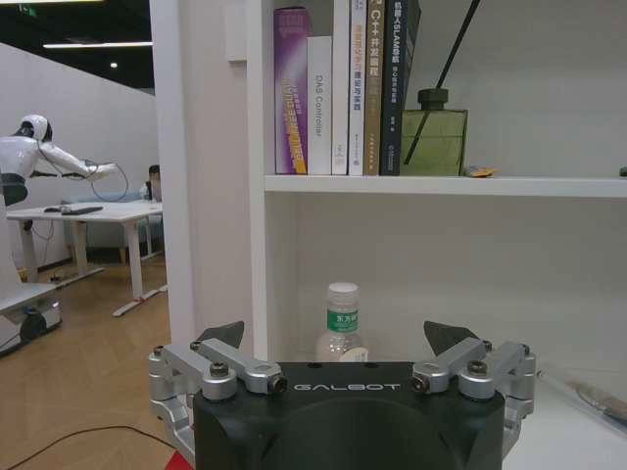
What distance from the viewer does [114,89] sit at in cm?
467.4

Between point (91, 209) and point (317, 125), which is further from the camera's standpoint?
point (91, 209)

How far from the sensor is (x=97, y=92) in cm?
443.5

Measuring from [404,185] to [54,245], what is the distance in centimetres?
446.4

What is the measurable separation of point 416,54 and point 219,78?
34.0 centimetres

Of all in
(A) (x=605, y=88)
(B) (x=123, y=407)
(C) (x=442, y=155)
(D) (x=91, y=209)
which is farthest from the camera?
(D) (x=91, y=209)

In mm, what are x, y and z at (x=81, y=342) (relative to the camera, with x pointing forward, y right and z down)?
(2415, -1472, 642)

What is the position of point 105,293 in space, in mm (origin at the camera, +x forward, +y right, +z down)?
(3309, -1810, 455)

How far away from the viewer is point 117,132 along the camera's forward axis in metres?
4.714

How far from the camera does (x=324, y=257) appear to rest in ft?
2.329

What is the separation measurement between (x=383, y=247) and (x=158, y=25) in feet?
1.821

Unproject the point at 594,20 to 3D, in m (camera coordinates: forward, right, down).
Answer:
(0.587, 0.427, -0.338)

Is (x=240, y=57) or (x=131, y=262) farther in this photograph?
(x=131, y=262)

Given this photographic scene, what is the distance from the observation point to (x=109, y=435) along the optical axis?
1.600 metres

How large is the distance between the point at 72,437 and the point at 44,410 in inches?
11.38

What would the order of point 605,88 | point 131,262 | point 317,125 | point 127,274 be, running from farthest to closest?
point 127,274 > point 131,262 > point 605,88 > point 317,125

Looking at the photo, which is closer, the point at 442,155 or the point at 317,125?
the point at 317,125

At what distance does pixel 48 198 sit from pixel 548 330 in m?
4.361

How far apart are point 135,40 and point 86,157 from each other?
253.7cm

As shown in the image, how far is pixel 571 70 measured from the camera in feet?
1.979

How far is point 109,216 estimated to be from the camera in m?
2.965

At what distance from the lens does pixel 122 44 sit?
5.658 m

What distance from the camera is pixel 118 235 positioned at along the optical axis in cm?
420.7
